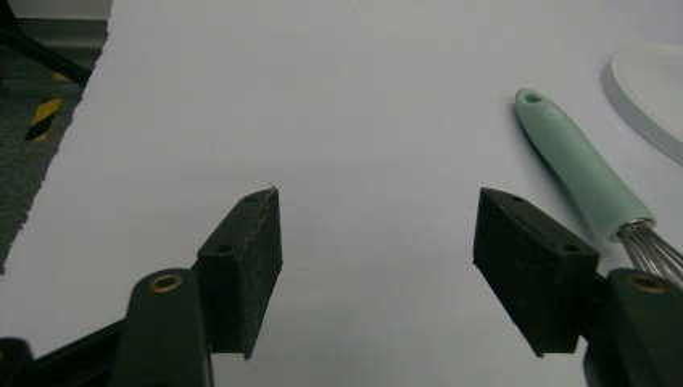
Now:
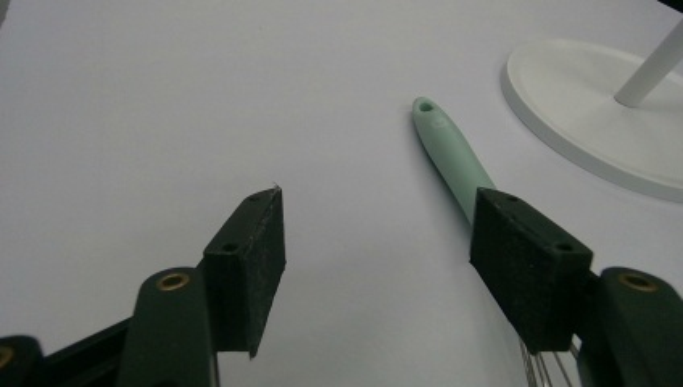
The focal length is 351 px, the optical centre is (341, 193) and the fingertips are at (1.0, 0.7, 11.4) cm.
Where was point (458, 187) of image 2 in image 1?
[570, 178]
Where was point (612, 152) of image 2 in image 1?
out of view
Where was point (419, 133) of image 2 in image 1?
[523, 123]
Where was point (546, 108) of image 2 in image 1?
[657, 109]
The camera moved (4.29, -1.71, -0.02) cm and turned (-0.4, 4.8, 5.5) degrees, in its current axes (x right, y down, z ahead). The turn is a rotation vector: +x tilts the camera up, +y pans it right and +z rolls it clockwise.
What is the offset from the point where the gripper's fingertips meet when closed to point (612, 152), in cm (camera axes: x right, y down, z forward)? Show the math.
Same point in image 1: out of view, so can't triangulate
Depth by eye ≈ 25.3 cm
Right of the camera ≈ 19.8 cm
Down from the camera ≈ -3.0 cm
Offset = (right, down, depth) − fingertips = (19.8, -3.0, 25.3) − (1.0, 0.7, 11.4) = (18.8, -3.7, 13.9) cm
Is that point where the fingertips would close? no
